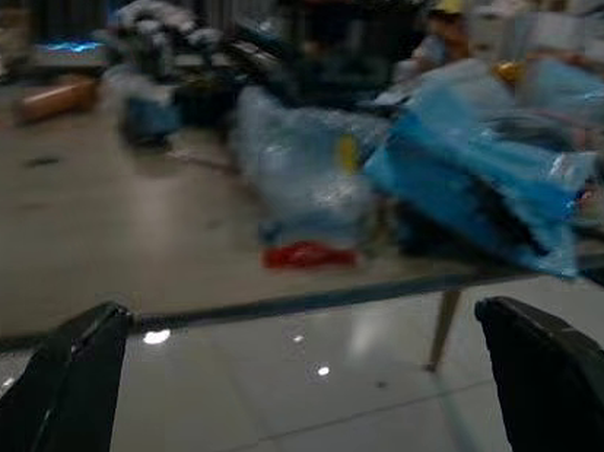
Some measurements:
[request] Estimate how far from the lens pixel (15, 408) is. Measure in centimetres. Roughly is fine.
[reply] 7 cm.
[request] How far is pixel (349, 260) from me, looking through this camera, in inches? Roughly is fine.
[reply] 19 in.
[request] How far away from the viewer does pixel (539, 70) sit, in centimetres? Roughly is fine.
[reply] 89 cm.
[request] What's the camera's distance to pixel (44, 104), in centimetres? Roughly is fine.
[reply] 80 cm.
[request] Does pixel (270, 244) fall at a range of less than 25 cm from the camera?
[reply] No.
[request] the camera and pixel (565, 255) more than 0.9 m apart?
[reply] No.
